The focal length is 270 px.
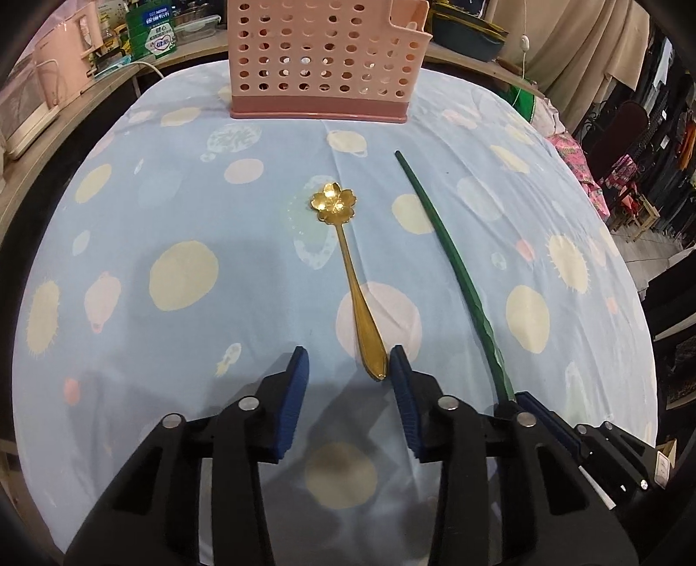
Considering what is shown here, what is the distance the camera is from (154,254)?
0.448ft

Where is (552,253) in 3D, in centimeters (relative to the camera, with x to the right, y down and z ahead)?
(17.7, -2.6, 18.3)

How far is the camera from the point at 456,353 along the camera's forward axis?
0.440 ft

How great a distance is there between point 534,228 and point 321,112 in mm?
225

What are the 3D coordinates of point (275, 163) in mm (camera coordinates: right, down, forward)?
(-55, -90, 182)

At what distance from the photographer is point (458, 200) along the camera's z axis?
190 millimetres

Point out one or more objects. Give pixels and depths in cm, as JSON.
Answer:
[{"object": "gold spoon", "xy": [348, 270], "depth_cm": 14.9}]

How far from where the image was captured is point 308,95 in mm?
203

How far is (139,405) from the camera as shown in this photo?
0.097 metres

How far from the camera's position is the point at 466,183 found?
201 mm

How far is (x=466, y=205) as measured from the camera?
0.617 feet

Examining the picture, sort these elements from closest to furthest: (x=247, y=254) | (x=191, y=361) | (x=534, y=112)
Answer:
(x=191, y=361), (x=247, y=254), (x=534, y=112)

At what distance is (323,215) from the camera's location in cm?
16.2

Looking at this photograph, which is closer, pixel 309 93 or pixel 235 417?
pixel 235 417

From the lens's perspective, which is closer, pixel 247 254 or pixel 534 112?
pixel 247 254

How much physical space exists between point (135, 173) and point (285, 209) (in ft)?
0.512

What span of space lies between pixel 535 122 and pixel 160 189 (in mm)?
1035

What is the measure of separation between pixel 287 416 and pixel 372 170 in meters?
0.175
